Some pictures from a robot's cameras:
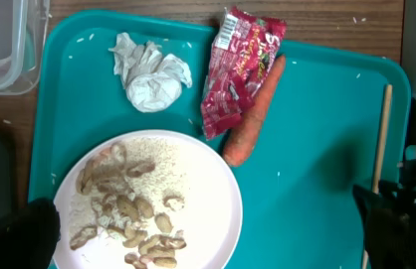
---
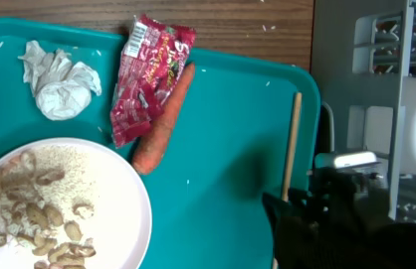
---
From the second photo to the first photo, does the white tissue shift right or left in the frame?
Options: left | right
right

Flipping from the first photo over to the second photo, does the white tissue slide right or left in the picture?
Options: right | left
left

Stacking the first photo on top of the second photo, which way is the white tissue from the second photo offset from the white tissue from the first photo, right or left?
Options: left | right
left

